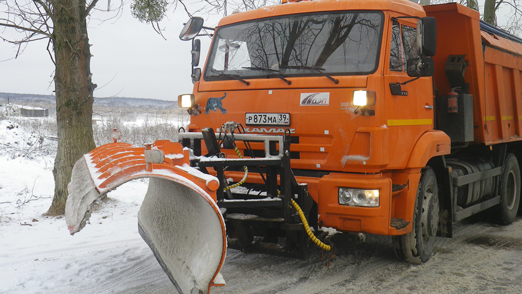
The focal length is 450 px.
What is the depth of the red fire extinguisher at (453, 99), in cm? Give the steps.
Endpoints: (454, 87), (451, 112)
Real size ≈ 30.0 cm
Size in the image = √((454 − 451)² + (112 − 87)²) = 25 px
Distance = focal length × real size ÷ size in the image = 450 × 30.0 ÷ 25 = 540.0 cm
